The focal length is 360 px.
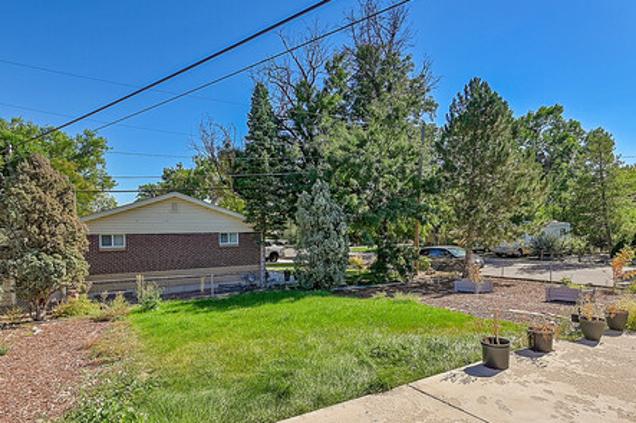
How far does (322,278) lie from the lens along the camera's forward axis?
13.7 m

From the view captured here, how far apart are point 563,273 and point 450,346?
15254 millimetres

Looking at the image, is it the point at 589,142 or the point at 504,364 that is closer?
the point at 504,364

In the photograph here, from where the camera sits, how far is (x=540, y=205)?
15.6 m

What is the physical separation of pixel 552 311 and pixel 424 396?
700cm

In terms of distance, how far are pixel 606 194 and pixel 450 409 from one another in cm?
2682

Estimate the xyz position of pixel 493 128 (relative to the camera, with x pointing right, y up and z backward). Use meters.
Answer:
(7.31, 3.41, -14.46)

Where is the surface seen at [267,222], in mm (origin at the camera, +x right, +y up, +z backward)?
(-2398, -638, -18333)

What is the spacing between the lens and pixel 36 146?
2929cm

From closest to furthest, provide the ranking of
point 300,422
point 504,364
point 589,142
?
1. point 300,422
2. point 504,364
3. point 589,142

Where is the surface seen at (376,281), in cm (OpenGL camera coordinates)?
(270, -316, -1559)

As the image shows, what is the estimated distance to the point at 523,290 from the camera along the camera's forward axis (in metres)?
12.8

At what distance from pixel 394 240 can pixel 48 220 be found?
39.8ft

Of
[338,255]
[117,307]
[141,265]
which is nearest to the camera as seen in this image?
[117,307]

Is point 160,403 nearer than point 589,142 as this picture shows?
Yes

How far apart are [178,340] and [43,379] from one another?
7.23ft

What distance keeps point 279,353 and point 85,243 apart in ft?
26.6

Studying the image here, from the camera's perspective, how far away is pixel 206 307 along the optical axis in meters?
11.4

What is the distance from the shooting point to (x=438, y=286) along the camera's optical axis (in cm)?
1460

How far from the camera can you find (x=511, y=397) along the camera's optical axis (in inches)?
158

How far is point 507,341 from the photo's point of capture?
513 cm

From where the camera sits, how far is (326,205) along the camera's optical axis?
45.5 ft

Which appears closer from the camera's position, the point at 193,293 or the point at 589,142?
the point at 193,293
